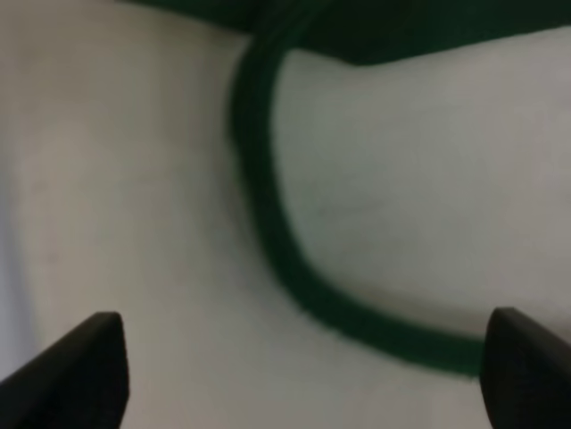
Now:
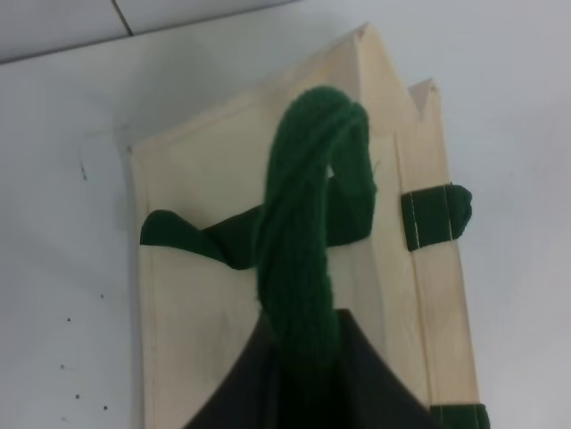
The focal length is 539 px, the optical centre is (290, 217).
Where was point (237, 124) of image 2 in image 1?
out of view
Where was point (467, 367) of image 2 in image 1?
out of view
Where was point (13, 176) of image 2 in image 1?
out of view
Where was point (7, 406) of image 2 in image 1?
out of view
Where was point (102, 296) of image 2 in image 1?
out of view
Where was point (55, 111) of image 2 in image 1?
out of view
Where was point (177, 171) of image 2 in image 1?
out of view
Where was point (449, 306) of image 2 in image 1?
out of view
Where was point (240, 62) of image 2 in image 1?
out of view
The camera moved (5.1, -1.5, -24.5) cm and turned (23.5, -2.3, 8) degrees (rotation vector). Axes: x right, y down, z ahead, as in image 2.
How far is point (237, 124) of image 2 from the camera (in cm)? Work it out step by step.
Match in image 1: out of view, so can't triangulate
Estimated depth ≈ 44.4 cm
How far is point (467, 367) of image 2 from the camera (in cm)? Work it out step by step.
Match in image 1: out of view, so can't triangulate
Estimated depth ≈ 42.1 cm
